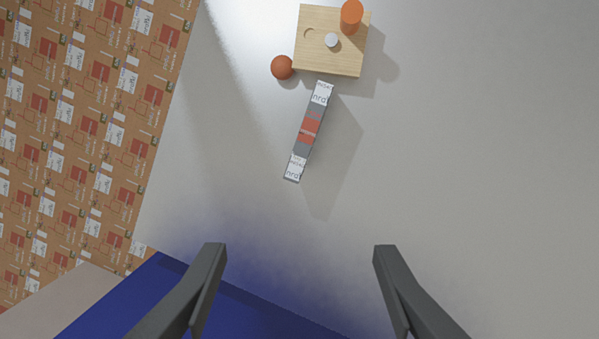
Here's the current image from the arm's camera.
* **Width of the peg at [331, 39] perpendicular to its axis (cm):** 1.9 cm
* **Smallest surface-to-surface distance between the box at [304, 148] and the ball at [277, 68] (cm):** 4.7 cm
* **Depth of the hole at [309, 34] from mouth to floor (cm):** 0.4 cm
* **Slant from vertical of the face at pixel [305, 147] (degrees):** 90°
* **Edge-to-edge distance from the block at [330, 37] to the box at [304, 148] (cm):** 1.5 cm
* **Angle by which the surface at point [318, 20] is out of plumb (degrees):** 90°
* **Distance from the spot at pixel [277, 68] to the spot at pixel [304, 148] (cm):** 14.1 cm
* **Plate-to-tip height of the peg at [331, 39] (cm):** 1.3 cm
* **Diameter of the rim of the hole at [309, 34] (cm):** 1.8 cm
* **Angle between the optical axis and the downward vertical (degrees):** 15°
